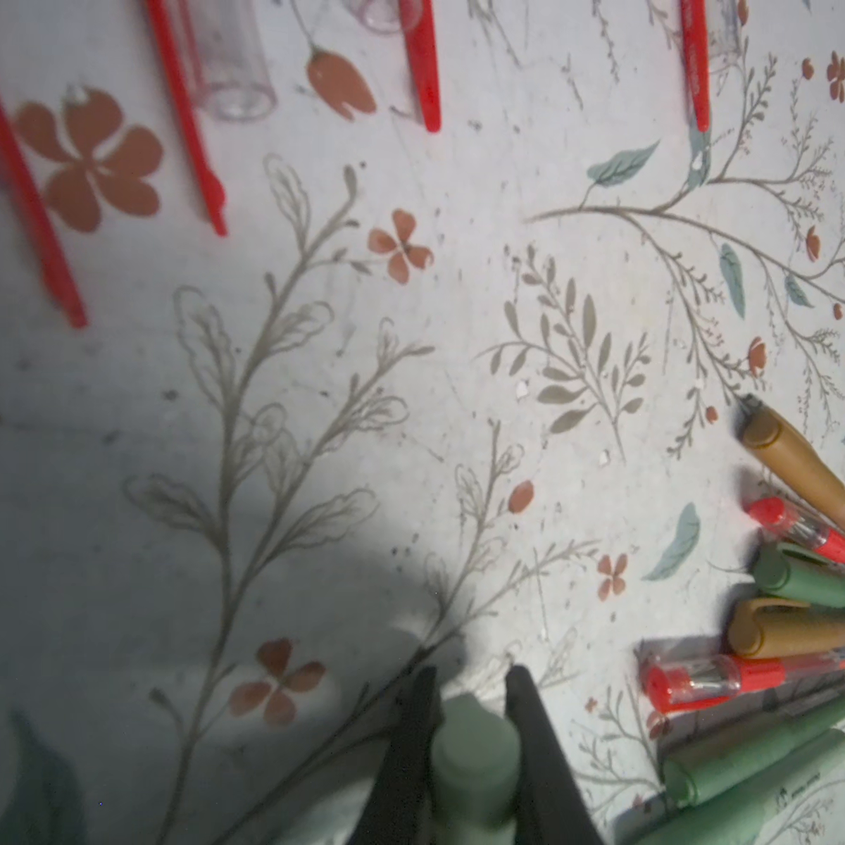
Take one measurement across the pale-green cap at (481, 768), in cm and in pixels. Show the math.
Real size ≈ 1.3 cm
Opposite edges: (431, 768), (520, 768)
Size in pixels = 520 − 431 = 89 px
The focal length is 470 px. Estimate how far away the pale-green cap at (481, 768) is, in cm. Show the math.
Depth = focal length × real size / size in pixels = 470 × 1.3 / 89 = 6.9 cm
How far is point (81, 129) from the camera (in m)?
0.063
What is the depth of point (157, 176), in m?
0.068
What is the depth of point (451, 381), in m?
0.096
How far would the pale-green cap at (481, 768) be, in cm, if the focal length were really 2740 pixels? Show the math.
Depth = focal length × real size / size in pixels = 2740 × 1.3 / 89 = 40.0 cm
